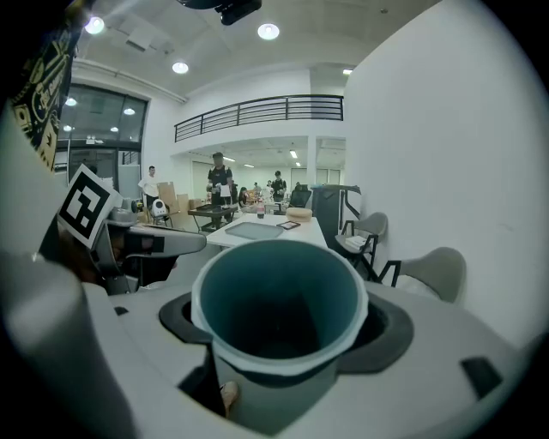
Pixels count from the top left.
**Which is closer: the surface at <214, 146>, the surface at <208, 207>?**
surface at <208, 207>

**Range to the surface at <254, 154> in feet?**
17.4

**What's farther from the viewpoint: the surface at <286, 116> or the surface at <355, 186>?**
surface at <286, 116>

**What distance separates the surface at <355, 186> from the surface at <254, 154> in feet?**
15.6

